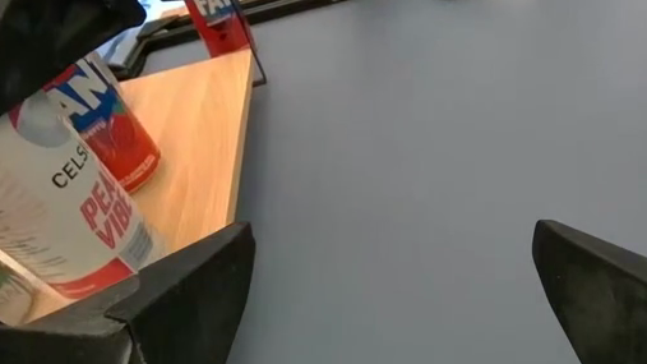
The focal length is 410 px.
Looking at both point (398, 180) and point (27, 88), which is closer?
point (27, 88)

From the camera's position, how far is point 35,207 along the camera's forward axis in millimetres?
197

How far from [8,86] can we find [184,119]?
0.26 meters

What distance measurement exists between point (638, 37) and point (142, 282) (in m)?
0.56

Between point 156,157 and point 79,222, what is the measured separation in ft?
0.51

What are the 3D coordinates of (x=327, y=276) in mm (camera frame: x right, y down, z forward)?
(3, 69, 305)

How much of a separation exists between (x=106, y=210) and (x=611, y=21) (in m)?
0.56

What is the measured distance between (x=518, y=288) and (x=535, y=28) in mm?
384

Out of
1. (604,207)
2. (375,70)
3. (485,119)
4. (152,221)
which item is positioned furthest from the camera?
(375,70)

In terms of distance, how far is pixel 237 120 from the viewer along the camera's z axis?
0.40m

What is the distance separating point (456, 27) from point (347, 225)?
1.188 ft

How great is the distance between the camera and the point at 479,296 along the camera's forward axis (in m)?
0.26

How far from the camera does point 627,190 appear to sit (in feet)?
0.95

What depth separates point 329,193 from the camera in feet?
1.22

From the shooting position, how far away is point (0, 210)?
0.19 meters

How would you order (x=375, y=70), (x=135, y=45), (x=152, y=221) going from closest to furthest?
(x=152, y=221), (x=375, y=70), (x=135, y=45)

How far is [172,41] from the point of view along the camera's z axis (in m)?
0.73

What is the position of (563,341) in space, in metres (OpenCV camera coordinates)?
(0.136, 0.091, 0.225)

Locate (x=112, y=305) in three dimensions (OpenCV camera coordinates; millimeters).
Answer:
(-32, 19, 67)

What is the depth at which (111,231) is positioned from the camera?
230 millimetres

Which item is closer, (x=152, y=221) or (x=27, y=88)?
(x=27, y=88)

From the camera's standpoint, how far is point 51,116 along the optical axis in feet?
0.66

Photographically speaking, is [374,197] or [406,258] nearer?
[406,258]
